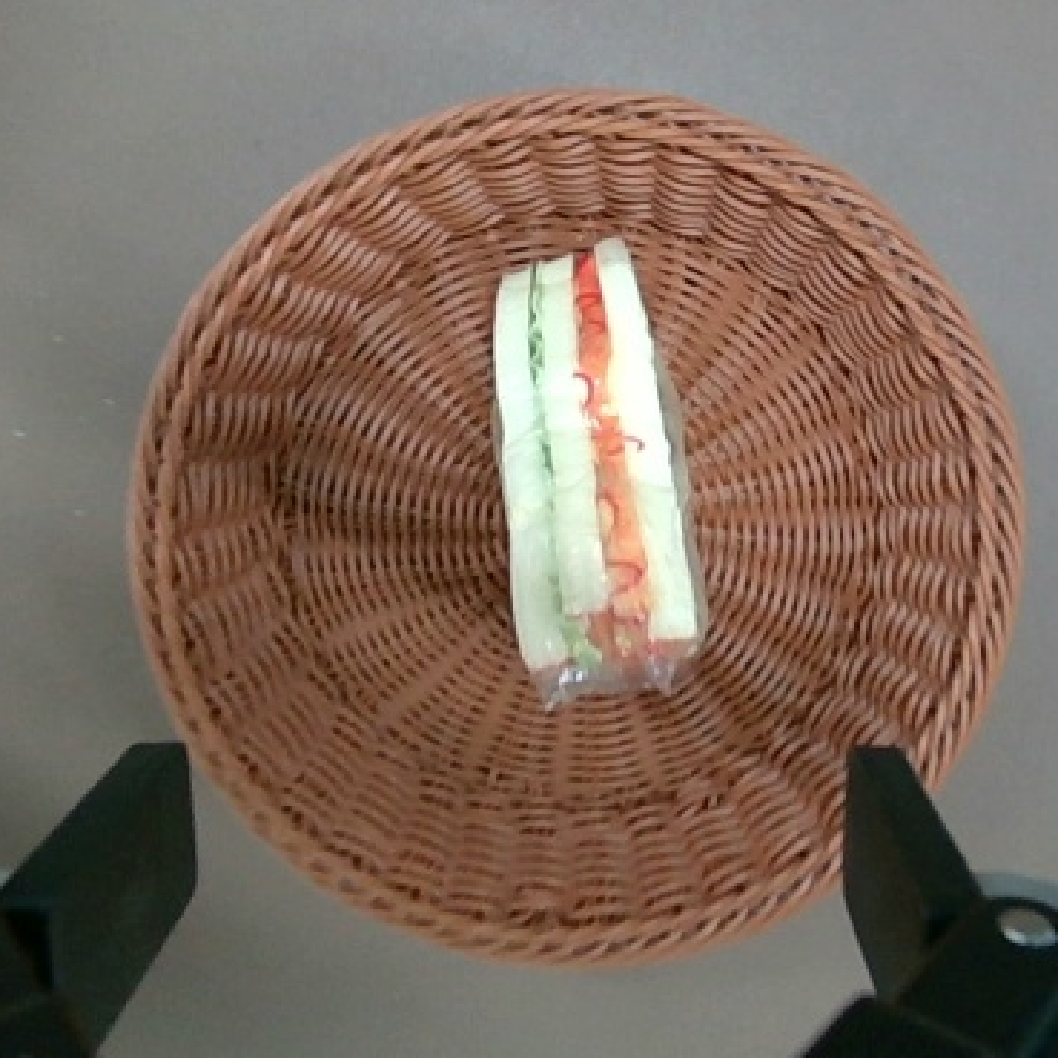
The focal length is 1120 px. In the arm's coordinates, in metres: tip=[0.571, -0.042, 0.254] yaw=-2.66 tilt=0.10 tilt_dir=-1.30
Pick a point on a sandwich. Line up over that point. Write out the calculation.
Sandwich: pixel (594, 463)
Going straight down, the gripper lands at: (551, 569)
Gap right in the image ≈ 0.012 m
Gap up in the image ≈ 0.027 m
Image right, in the arm's axes = (cos(yaw), sin(yaw)) = (cos(-2.66), sin(-2.66)) = (-0.886, -0.463)
Image up, in the arm's axes = (-sin(yaw), cos(yaw)) = (0.463, -0.886)
Move = gap right × image right + gap up × image up = 0.012 × (-0.886, -0.463) + 0.027 × (0.463, -0.886) = (0.002, -0.029) m
New position = tip + move = (0.571, -0.042) + (0.002, -0.029) = (0.573, -0.071) m
Distance to move = √(0.002² + (-0.029)²) = 0.029 m
Lined up to begin with (within 0.02 m)? 0.029 ≥ 0.02, so no
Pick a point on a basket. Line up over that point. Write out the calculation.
Basket: pixel (319, 569)
Going straight down, the gripper lands at: (551, 569)
Gap right in the image ≈ -0.089 m
Gap up in the image ≈ -0.023 m
Image right, in the arm's axes = (cos(yaw), sin(yaw)) = (cos(-2.66), sin(-2.66)) = (-0.886, -0.463)
Image up, in the arm's axes = (-sin(yaw), cos(yaw)) = (0.463, -0.886)
Move = gap right × image right + gap up × image up = -0.089 × (-0.886, -0.463) + (-0.023) × (0.463, -0.886) = (0.068, 0.062) m
New position = tip + move = (0.571, -0.042) + (0.068, 0.062) = (0.639, 0.020) m
Distance to move = √(0.068² + 0.062²) = 0.092 m
Lined up to begin with (within 0.02 m)? 0.092 ≥ 0.02, so no
